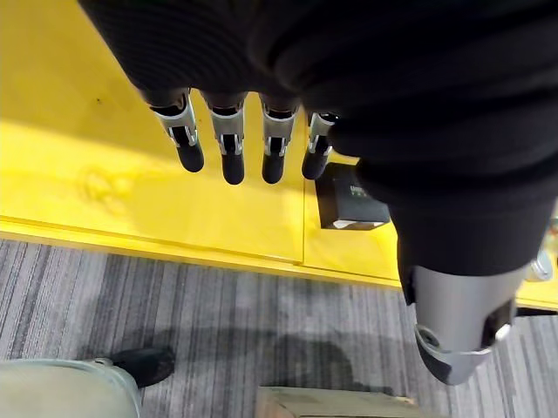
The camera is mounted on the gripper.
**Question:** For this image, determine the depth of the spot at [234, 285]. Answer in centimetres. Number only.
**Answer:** 57.9

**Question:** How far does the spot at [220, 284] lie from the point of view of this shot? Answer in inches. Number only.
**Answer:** 22.5

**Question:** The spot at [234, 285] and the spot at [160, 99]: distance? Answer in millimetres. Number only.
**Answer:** 521

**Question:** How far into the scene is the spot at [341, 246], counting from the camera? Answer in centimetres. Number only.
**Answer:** 42.9

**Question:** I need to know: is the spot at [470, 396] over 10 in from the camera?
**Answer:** yep

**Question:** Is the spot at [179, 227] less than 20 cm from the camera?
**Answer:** nope

